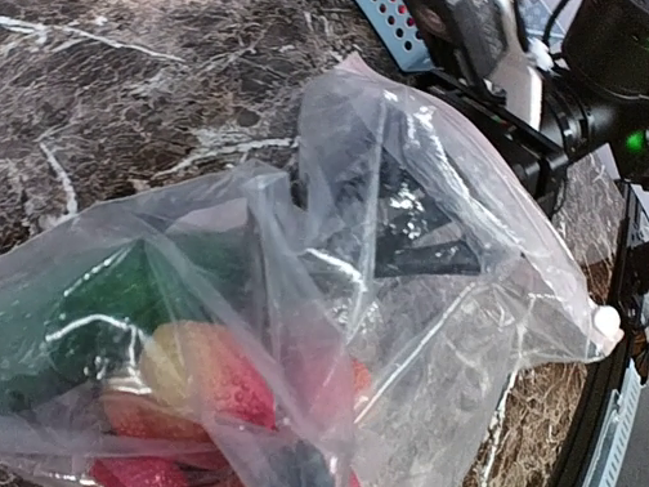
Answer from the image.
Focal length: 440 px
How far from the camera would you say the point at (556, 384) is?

34 cm

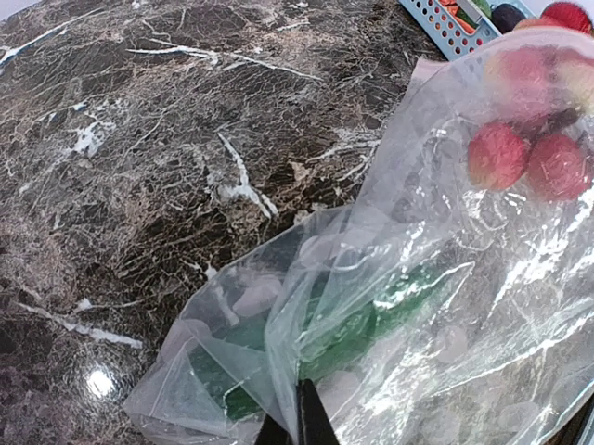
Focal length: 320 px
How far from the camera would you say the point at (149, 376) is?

15 cm

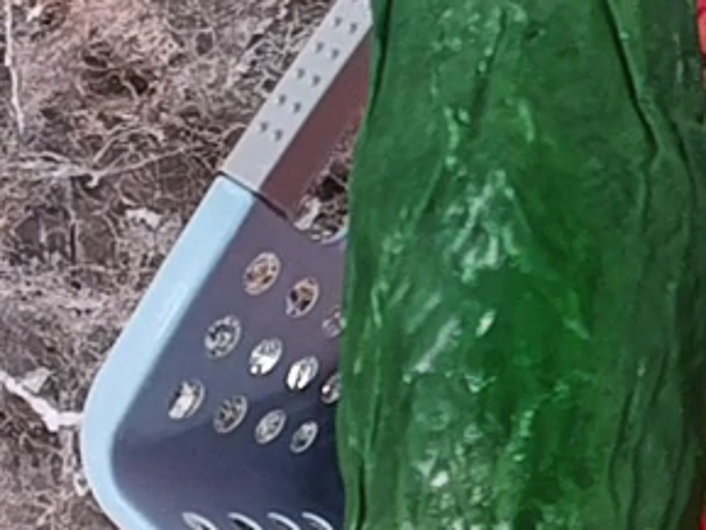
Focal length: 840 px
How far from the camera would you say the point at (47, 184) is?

30 cm

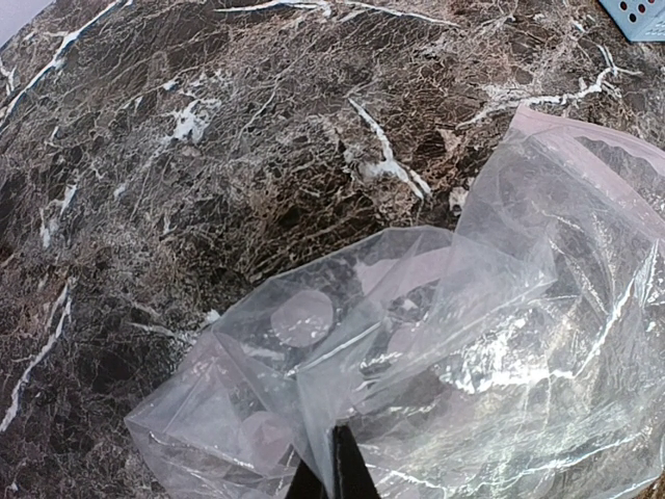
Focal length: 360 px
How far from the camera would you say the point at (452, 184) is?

18 cm

